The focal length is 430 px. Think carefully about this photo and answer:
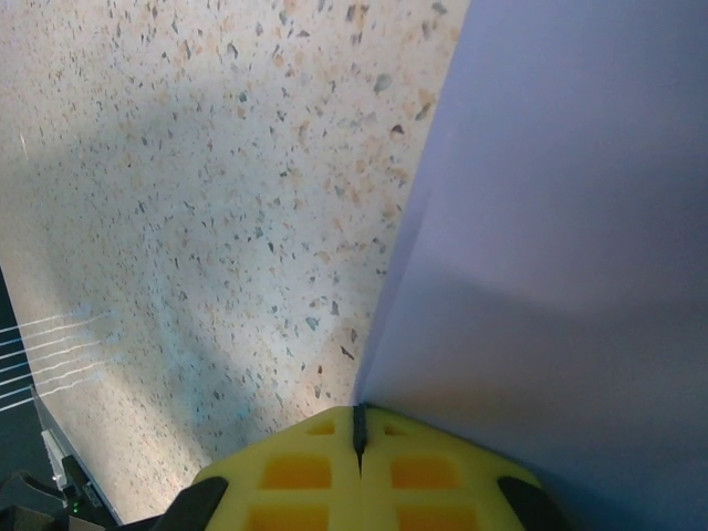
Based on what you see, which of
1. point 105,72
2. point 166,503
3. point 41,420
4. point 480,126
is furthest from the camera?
point 41,420

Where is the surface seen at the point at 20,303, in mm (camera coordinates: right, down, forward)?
(-383, 39, 490)

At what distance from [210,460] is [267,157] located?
0.13 meters

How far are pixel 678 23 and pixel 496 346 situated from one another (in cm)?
4.5

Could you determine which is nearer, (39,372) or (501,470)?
(501,470)

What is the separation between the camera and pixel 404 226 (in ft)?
0.25

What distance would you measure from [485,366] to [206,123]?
93 mm

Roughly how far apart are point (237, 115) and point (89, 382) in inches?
11.37

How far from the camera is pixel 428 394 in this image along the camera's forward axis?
79 millimetres

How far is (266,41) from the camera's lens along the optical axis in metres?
0.09

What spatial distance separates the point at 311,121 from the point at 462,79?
0.03 metres

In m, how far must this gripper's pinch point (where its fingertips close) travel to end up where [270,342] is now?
0.04

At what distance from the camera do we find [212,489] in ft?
0.20

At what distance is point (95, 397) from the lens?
1.005 ft

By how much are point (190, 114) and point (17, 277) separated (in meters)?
0.46

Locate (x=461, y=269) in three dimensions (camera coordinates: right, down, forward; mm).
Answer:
(17, 0, 69)

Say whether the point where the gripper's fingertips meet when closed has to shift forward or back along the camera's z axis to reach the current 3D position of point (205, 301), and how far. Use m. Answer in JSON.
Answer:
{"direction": "forward", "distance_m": 0.047}

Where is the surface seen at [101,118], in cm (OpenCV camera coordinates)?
(-10.0, -6.0, 16.9)

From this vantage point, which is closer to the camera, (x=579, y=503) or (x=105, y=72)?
(x=579, y=503)

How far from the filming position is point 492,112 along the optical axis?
60mm

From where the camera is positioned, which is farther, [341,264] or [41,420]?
[41,420]

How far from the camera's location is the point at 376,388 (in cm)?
8.9

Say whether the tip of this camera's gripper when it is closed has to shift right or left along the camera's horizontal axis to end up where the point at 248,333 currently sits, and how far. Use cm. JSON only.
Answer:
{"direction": "left", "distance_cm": 3.2}

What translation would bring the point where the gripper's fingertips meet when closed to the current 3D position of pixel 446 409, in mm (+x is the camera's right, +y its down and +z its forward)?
(15, -10, -16)

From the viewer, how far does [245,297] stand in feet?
0.40

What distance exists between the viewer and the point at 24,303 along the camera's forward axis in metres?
0.46

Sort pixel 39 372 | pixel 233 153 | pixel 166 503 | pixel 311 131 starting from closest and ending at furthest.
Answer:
pixel 311 131 → pixel 233 153 → pixel 166 503 → pixel 39 372
